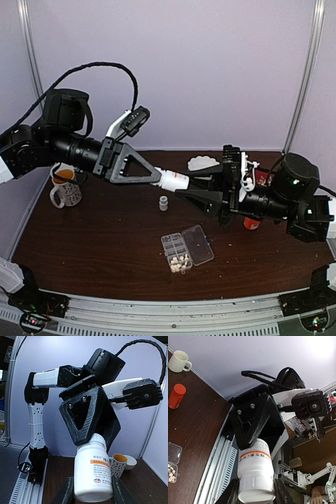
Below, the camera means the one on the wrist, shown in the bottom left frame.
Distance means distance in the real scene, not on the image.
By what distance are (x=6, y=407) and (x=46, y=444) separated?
0.347 meters

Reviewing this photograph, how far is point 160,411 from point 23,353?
1.006 meters

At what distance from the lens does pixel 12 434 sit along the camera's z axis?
683 millimetres

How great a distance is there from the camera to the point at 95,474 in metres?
0.080

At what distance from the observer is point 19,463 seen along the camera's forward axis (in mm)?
525

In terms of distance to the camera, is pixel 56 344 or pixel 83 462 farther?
pixel 56 344

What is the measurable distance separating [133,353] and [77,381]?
60.6cm

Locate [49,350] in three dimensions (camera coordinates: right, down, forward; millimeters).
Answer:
(-199, -386, 573)

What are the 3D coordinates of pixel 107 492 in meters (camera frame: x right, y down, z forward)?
(0.016, 0.052, 0.072)

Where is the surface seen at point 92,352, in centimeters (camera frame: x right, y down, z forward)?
(4.7, -38.9, 61.1)

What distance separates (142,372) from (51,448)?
79.3 centimetres

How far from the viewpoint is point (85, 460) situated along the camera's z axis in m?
0.093

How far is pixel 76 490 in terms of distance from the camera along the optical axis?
0.242 feet

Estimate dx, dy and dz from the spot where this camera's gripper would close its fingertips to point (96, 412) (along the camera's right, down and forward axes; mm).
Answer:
(6, -62, 37)

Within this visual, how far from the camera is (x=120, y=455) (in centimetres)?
63.1

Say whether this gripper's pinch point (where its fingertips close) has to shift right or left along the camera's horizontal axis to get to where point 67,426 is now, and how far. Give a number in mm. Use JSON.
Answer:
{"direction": "left", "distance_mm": 26}

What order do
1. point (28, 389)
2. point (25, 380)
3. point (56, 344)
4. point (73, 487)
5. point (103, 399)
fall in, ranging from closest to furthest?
point (73, 487) < point (103, 399) < point (28, 389) < point (56, 344) < point (25, 380)

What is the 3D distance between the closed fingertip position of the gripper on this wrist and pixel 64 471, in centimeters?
55.1

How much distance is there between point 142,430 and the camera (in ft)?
2.707

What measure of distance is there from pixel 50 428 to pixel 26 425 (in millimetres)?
159

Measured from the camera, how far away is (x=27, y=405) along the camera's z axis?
647mm

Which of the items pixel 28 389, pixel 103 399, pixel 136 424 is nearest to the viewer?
pixel 103 399

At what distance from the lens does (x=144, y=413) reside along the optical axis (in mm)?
786

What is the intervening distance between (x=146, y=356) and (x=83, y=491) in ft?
2.860

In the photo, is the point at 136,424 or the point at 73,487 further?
the point at 136,424

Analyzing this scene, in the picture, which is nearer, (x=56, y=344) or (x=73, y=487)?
(x=73, y=487)

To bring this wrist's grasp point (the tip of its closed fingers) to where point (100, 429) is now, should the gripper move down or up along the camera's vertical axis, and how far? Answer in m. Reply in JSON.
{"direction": "up", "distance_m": 0.039}
